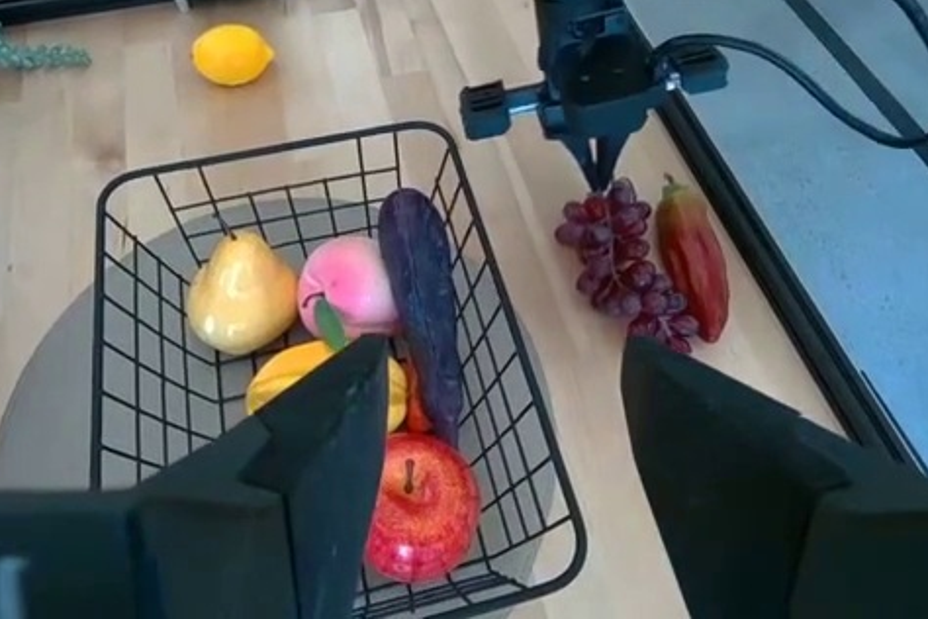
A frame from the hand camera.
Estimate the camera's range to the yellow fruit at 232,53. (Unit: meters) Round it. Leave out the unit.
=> 0.59
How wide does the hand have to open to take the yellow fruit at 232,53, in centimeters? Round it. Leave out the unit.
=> 6
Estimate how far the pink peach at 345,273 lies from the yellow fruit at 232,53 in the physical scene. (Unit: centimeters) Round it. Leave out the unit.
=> 29
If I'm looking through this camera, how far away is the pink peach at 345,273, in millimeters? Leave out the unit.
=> 419
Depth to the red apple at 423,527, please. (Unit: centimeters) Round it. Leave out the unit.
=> 34
